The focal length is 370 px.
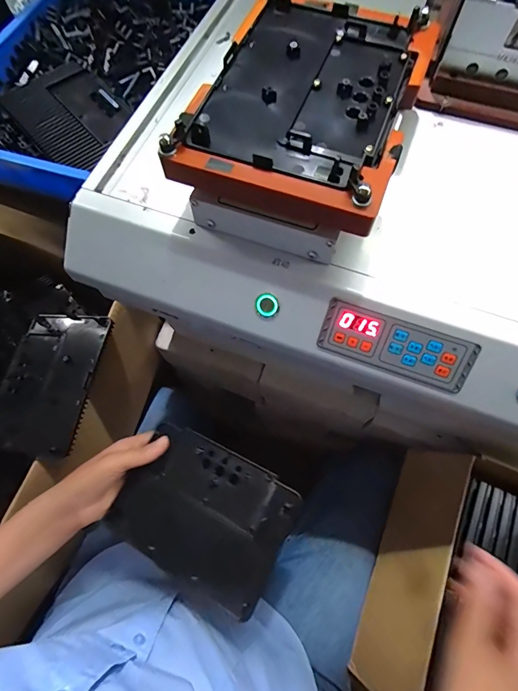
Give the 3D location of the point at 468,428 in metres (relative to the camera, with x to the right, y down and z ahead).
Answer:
(0.317, 0.126, 0.557)

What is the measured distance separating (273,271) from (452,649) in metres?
0.326

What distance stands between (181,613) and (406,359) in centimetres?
35.9

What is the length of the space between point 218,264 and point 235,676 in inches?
15.86

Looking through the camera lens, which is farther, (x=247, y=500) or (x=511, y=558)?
(x=511, y=558)

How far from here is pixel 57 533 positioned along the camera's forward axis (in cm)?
39.1

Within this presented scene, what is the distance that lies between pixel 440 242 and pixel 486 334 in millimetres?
91

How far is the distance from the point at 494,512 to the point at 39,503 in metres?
0.568

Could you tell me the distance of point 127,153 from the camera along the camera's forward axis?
351 mm

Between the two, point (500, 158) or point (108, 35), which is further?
point (108, 35)

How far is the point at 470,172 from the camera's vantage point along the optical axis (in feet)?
1.126

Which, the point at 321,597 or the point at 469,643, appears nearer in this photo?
the point at 469,643

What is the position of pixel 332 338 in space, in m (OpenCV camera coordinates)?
(0.060, -0.006, 0.302)

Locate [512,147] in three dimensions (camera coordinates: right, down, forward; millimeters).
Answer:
(240, -188, 350)

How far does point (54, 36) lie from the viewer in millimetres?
605

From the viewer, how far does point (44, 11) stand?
0.629m

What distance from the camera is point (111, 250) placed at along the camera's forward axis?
1.082ft

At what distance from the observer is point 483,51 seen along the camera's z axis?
12.87 inches

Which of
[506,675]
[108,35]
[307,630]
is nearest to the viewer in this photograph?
[506,675]

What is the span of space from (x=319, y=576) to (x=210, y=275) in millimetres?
449

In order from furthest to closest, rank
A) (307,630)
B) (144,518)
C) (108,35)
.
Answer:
(108,35)
(307,630)
(144,518)

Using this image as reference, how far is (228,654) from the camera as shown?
0.387 metres

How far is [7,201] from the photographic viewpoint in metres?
0.653
